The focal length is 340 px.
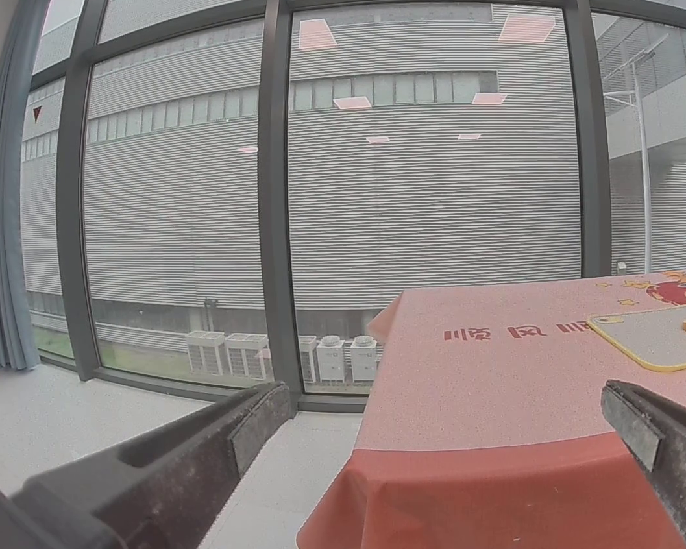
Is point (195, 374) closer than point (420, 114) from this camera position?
No

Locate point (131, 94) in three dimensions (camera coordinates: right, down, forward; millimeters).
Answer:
(-1297, -974, 1720)

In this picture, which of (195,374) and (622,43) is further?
(195,374)

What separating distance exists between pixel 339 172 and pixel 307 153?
179 mm

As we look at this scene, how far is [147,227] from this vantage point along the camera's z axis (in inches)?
71.80

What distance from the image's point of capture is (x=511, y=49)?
121.5cm

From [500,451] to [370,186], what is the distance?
4.559 ft

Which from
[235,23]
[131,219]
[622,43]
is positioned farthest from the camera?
[131,219]

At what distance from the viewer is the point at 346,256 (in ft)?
5.201

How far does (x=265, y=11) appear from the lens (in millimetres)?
1387

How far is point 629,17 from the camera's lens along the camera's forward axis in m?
0.977

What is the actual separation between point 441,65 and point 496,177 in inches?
23.11

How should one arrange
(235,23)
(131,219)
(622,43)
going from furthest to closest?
(131,219) → (235,23) → (622,43)

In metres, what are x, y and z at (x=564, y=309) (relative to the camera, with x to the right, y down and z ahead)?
(0.362, 0.071, 0.489)

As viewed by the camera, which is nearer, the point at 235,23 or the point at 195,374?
the point at 235,23

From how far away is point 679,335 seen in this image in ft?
0.967

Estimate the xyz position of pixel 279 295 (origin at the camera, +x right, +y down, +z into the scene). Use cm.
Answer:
(-28.6, 9.6, 156.4)

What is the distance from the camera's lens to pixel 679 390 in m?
0.207

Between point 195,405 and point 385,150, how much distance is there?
164.3cm

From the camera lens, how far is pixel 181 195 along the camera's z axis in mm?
1733

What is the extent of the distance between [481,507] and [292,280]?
151.7cm

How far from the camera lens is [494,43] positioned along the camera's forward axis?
1.230m

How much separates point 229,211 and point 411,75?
109.1 cm
